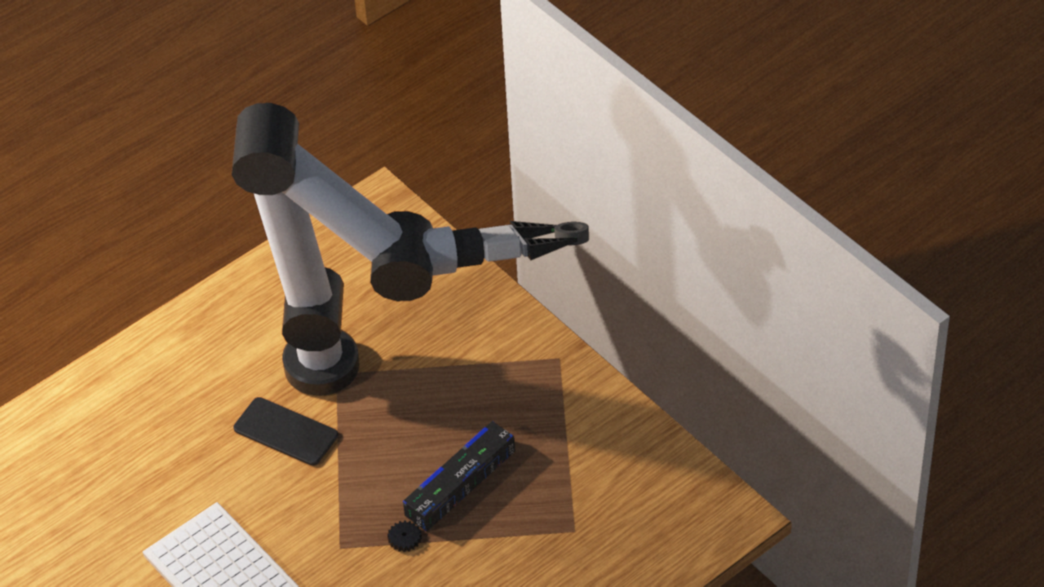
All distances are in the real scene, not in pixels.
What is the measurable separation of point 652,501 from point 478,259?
1.418 feet

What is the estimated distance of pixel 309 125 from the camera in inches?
210.35

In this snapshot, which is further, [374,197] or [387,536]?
[374,197]

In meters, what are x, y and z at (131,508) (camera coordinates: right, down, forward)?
(-0.557, 0.307, 3.878)

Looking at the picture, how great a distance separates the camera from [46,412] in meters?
3.997

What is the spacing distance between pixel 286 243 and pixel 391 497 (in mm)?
400

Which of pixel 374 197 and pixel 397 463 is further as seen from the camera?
pixel 374 197

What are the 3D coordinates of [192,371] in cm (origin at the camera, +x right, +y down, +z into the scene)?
(-49.0, 11.6, 403.7)

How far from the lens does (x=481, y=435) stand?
12.763ft

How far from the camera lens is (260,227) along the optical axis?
517.2cm

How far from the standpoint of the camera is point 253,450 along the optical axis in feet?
12.915

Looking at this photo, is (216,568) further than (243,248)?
No

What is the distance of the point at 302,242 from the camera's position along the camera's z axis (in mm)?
3778

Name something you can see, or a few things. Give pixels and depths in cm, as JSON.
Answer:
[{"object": "box", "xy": [458, 476], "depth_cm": 384.5}]

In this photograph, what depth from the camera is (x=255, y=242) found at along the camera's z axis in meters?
5.147

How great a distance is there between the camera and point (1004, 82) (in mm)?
5344

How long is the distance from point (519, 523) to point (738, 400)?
63.6 centimetres

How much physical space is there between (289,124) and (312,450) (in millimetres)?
521
